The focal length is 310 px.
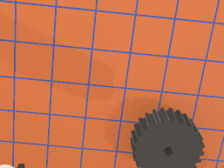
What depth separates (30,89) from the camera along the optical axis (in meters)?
0.167

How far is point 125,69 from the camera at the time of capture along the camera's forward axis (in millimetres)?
164

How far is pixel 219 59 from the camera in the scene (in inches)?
6.47

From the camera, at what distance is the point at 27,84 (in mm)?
166

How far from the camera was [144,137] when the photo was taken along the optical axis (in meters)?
0.164

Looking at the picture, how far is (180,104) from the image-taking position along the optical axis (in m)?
0.173
